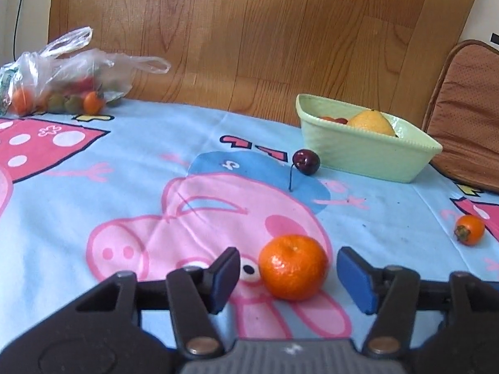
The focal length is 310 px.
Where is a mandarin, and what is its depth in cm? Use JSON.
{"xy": [293, 267], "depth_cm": 15.1}
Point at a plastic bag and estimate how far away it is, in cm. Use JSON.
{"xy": [55, 77], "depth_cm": 29.5}
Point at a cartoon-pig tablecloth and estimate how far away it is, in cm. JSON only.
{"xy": [80, 163], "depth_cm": 22.5}
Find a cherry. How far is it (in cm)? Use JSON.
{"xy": [306, 161], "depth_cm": 29.5}
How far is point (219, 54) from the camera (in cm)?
45.0
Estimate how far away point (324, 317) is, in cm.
15.3
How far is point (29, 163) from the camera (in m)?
0.203
